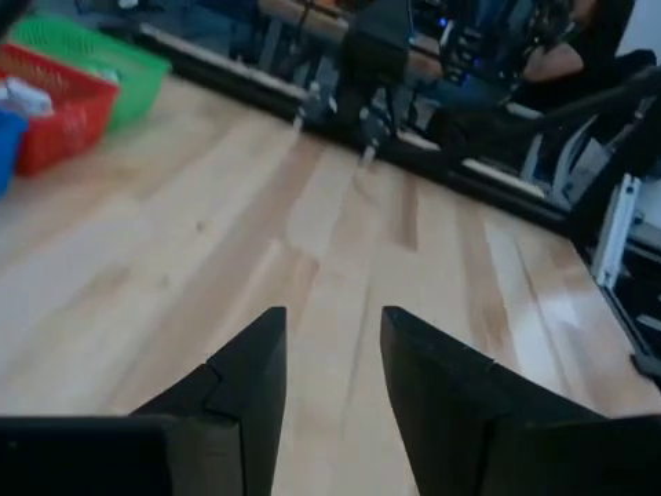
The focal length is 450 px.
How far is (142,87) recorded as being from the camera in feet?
1.446

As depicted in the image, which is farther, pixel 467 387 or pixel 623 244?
pixel 623 244

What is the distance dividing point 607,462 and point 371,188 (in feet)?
1.689

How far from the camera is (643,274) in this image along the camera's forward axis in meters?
0.647

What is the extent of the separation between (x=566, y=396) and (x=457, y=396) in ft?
1.119

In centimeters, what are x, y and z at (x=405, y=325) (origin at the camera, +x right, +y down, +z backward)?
(1.5, 1.6, -9.5)

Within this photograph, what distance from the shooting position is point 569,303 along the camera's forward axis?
0.486m

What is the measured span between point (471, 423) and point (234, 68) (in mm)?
791

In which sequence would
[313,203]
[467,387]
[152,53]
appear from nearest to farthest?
1. [467,387]
2. [313,203]
3. [152,53]

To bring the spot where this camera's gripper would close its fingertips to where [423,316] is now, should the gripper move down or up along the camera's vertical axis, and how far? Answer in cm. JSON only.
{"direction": "down", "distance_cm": 3.6}

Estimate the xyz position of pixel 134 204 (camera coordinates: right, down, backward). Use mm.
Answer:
(-159, -35, -348)

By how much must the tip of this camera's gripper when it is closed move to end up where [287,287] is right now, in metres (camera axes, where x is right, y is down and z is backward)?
(-0.035, 0.010, -0.227)

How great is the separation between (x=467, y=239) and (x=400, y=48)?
0.250 meters

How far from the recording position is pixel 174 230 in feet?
1.118

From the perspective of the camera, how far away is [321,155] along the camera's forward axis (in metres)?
0.575

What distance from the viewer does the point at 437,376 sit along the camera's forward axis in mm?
75

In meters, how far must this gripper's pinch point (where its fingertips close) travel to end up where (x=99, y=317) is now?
0.197

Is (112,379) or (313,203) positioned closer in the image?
(112,379)

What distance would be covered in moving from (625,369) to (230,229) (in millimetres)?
373

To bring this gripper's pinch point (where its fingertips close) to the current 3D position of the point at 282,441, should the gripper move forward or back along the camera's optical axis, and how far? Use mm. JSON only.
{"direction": "forward", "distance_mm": 122}

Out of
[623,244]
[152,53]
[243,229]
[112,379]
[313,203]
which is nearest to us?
[112,379]

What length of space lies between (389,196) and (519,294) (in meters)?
0.181

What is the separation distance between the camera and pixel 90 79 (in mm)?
380

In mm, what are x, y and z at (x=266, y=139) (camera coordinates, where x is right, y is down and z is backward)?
(-81, -135, -554)

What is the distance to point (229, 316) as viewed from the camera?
0.953ft

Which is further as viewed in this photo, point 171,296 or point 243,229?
point 243,229

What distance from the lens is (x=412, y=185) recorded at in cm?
60.1
